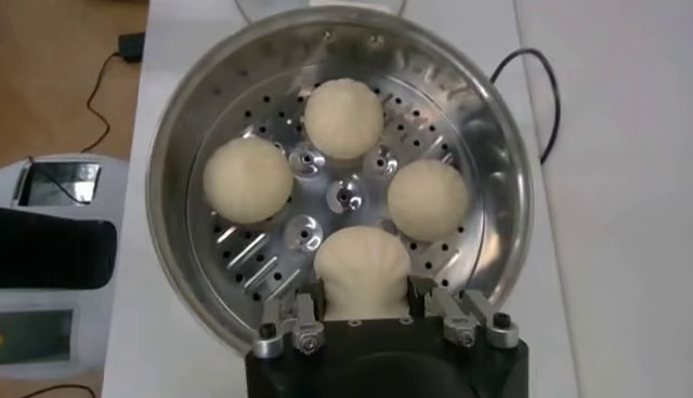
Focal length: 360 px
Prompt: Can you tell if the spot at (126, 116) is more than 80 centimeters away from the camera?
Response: yep

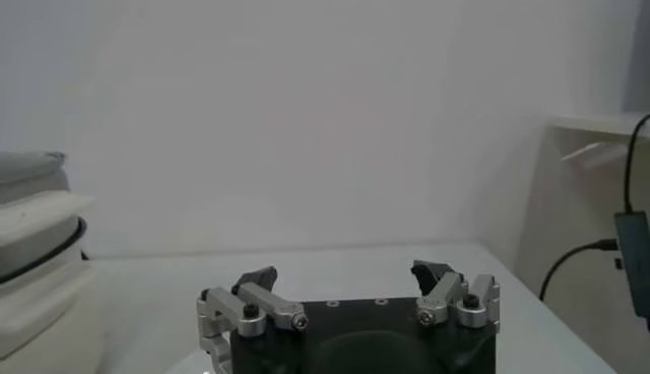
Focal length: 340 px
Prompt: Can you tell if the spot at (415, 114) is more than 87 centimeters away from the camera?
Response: nope

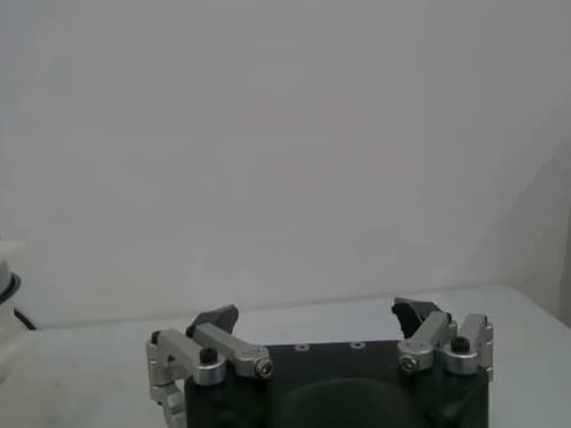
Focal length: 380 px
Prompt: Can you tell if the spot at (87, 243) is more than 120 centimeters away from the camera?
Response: nope

